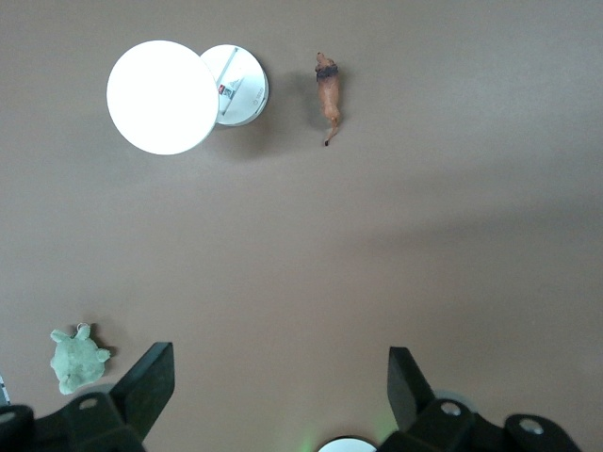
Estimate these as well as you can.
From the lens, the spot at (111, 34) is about 23.0 inches away.
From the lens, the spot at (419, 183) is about 24.1 inches away.
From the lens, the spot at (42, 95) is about 23.9 inches away.
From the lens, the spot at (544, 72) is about 22.4 inches away.
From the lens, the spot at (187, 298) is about 26.5 inches away.
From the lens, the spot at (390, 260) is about 25.3 inches away.
